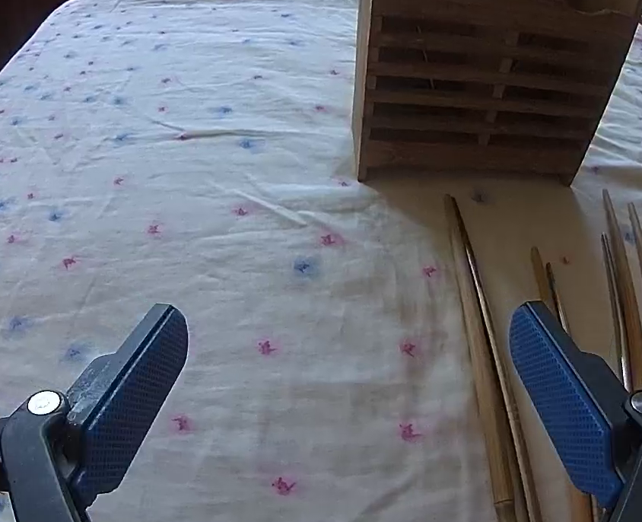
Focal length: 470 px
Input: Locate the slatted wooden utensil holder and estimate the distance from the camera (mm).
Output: (x=487, y=69), 208 millimetres
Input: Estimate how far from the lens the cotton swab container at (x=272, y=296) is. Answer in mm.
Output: cotton swab container not found
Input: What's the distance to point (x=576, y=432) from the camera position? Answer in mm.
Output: 77 millimetres
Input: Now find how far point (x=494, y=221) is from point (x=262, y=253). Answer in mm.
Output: 124 millimetres
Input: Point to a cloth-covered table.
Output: (x=185, y=154)
